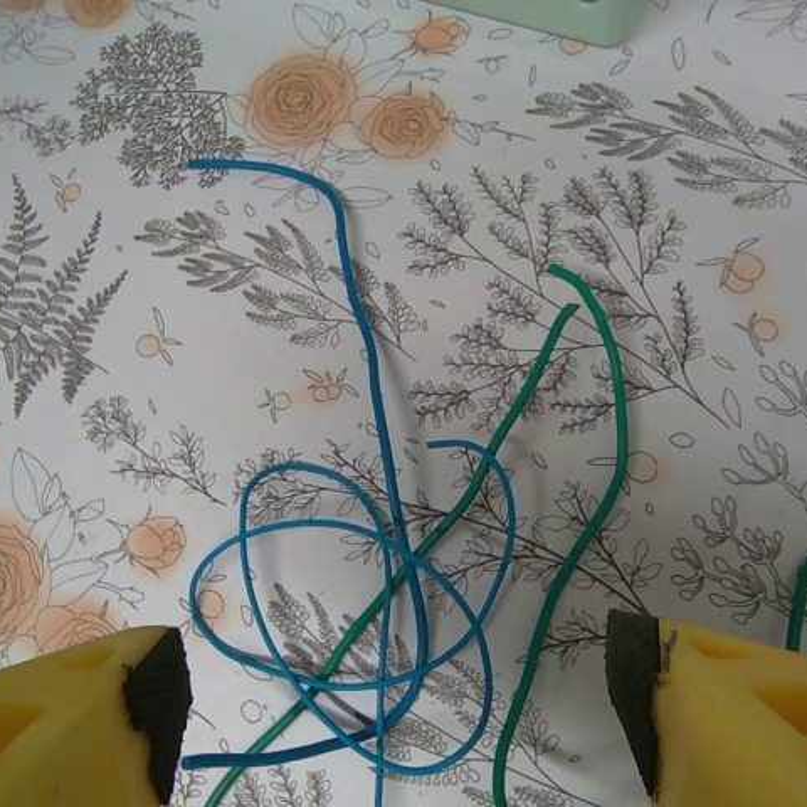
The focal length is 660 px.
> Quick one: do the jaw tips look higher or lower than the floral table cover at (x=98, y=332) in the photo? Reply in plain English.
In the photo, the jaw tips appear lower than the floral table cover at (x=98, y=332).
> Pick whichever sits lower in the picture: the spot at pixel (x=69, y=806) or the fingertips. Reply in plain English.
In the picture, the spot at pixel (x=69, y=806) appears lower than the fingertips.
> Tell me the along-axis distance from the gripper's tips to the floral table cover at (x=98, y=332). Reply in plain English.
The forward offset of the floral table cover at (x=98, y=332) from the gripper's fingertips along the gripper's pointing direction is 5.7 in.
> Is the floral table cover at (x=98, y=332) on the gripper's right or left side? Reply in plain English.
In this image, the floral table cover at (x=98, y=332) sits on the gripper's left.
